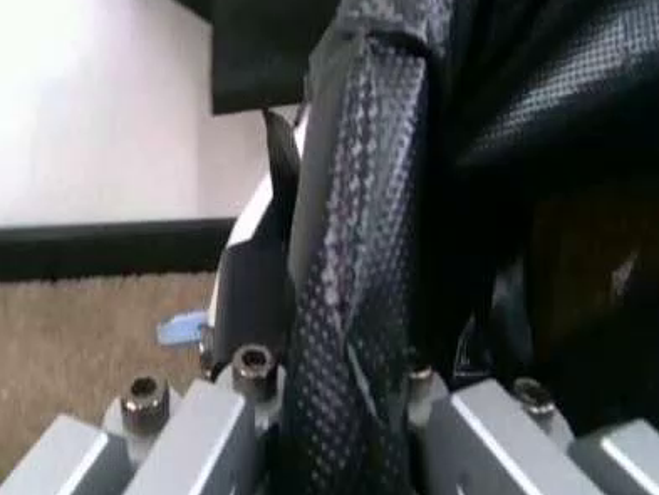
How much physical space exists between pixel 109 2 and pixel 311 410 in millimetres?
359

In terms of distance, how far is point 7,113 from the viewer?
0.40 m

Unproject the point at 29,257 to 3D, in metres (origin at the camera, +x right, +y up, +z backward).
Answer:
(-0.280, -0.007, -0.471)

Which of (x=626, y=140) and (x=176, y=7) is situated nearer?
(x=626, y=140)

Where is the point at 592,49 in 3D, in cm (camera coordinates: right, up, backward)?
(4.9, 2.8, -10.8)

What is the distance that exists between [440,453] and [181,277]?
479mm

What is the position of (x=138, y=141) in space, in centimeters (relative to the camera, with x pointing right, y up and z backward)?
(-16.6, 6.9, -45.0)

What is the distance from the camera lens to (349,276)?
3.52 inches

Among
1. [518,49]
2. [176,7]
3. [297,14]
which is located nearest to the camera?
[518,49]

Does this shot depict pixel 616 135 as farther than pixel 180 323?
No

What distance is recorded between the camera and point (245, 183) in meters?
0.51

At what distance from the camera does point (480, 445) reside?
8.3cm

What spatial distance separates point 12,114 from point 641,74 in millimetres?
427

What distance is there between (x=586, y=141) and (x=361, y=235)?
5.5 centimetres

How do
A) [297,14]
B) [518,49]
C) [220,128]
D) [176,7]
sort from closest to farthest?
[518,49] < [297,14] < [176,7] < [220,128]

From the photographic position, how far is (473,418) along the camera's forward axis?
0.281ft

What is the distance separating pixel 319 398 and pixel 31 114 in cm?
40.7

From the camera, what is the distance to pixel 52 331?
0.47 m

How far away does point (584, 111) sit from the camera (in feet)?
0.37

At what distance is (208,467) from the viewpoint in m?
0.07

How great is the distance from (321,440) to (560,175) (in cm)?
7.1

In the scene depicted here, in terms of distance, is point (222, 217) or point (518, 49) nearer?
point (518, 49)

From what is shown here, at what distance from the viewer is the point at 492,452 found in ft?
0.27
